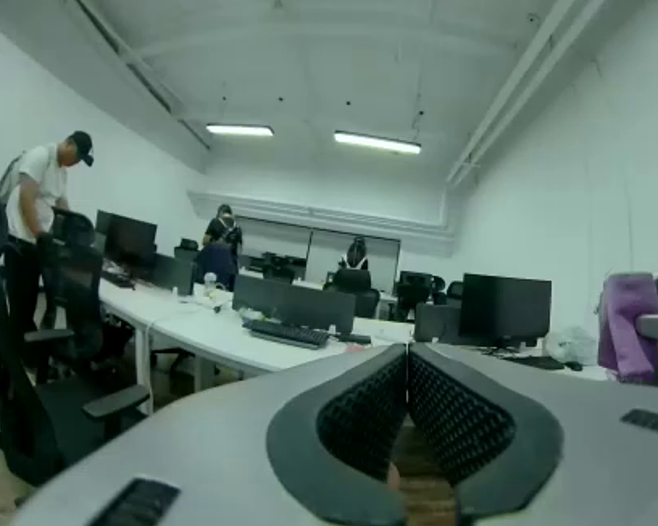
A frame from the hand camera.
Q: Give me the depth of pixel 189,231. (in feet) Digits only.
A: 16.6
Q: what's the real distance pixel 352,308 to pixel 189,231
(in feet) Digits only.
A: 15.7
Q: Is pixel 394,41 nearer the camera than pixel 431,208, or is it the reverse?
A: pixel 394,41
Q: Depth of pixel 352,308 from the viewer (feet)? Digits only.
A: 4.9
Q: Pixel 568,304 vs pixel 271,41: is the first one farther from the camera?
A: Nope.
